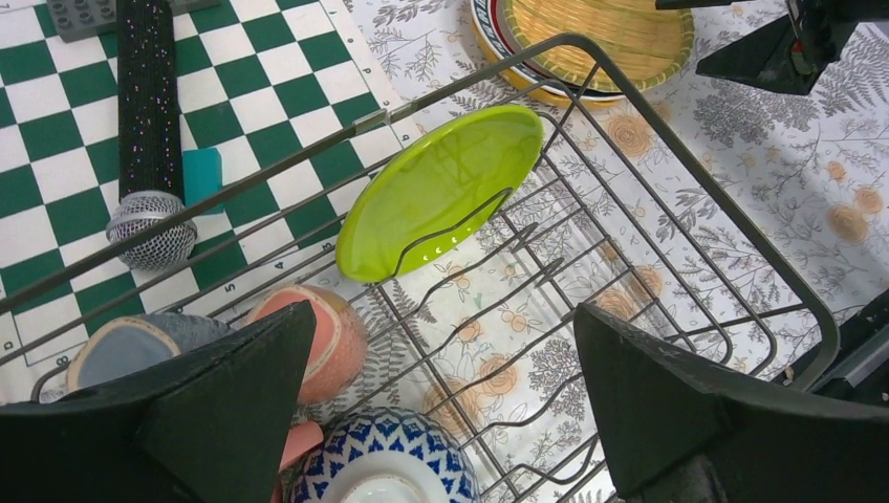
Query: If an ultrasonic sensor beside the lens pinged both, which echo would return first: the black microphone @ (147, 116) or the grey cup @ (126, 347)?
Result: The grey cup.
Query: In a camera frame with z pointing forward, is the z-offset from the grey cup @ (126, 347) to the black microphone @ (147, 116) positive or negative?
Result: Positive.
Query: Ranking the objects by how close they appear to the image's bottom edge, closest first, does the grey cup @ (126, 347) rank above the black microphone @ (147, 116)?
Result: Yes.
